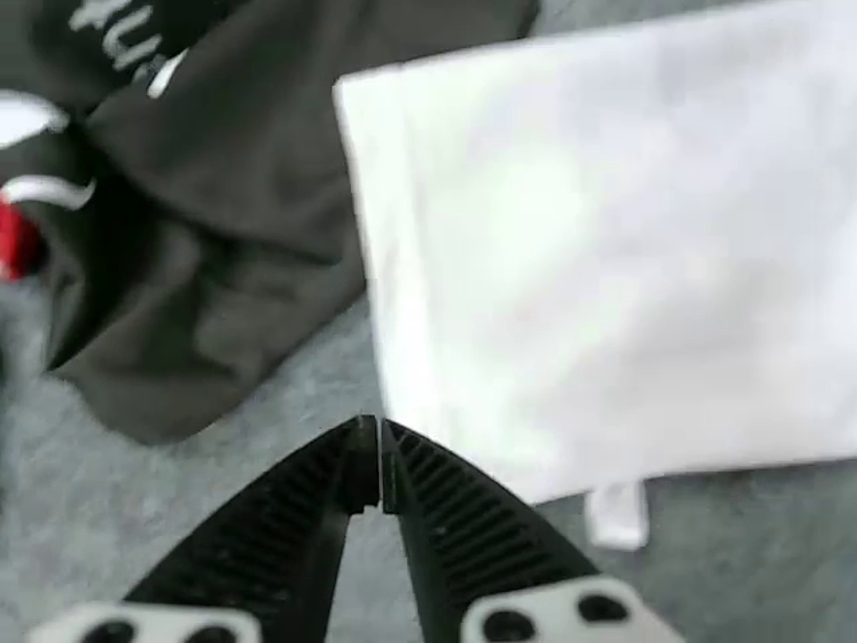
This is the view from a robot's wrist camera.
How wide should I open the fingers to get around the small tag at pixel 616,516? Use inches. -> roughly 0.8 inches
